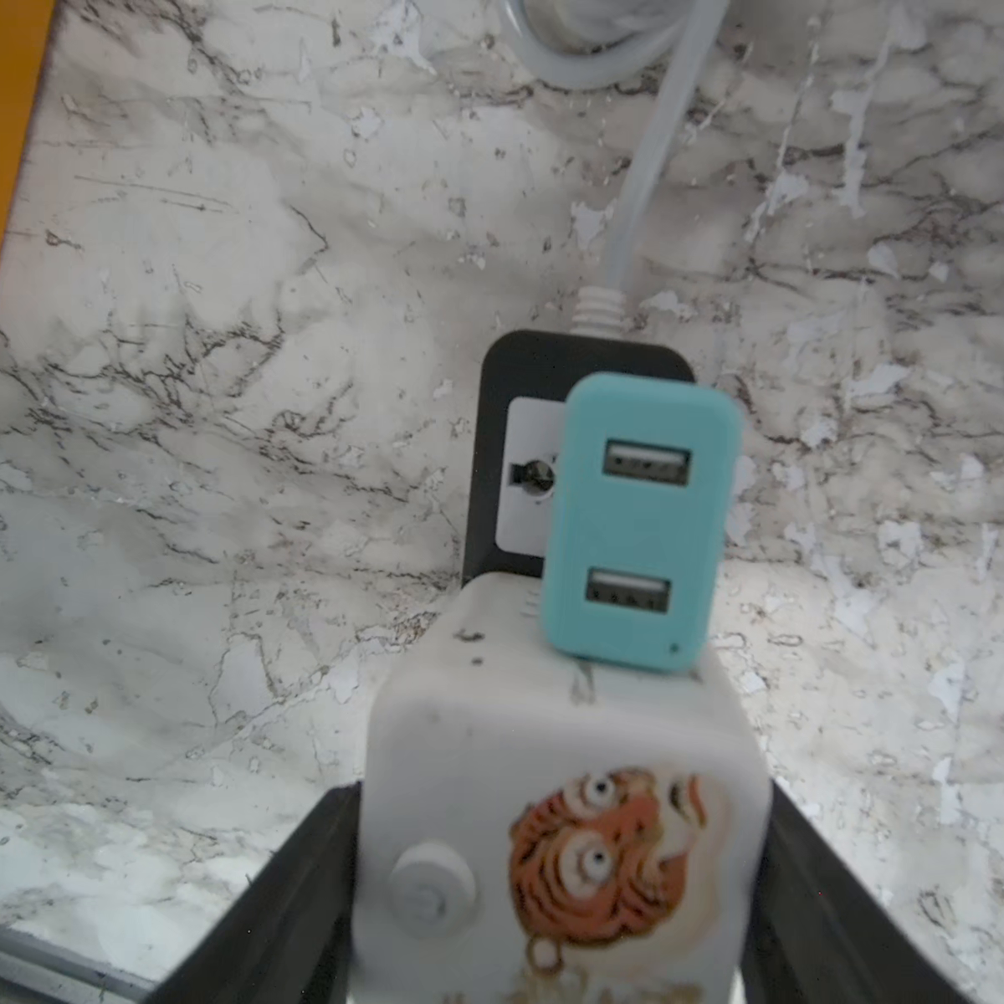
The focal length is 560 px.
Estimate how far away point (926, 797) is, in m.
0.164
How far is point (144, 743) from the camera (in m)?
0.191
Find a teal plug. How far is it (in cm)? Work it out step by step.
Location: (652, 433)
Edge pixels: (618, 662), (659, 380)
Size in the image = sqrt((659 - 618)**2 + (662 - 380)**2) = 285 px
Real size ~ 3.9 cm
Distance from the camera = focal length * real size / size in the image = 560 * 3.9 / 285 = 7.7 cm
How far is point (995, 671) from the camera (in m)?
0.156
